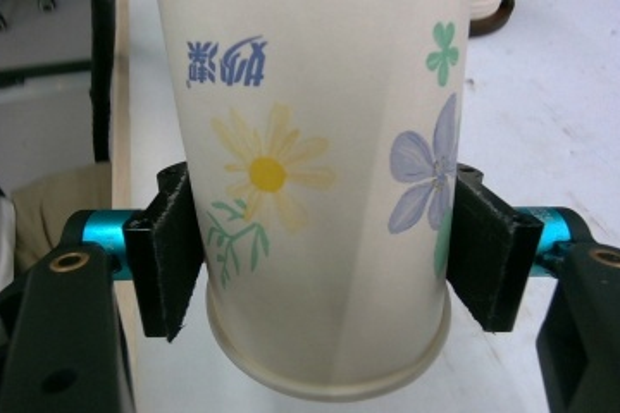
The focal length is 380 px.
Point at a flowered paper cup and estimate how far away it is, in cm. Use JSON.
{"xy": [317, 81], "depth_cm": 6.4}
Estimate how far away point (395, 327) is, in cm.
8.5
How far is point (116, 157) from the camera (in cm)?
25.4
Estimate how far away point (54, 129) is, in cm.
123.7
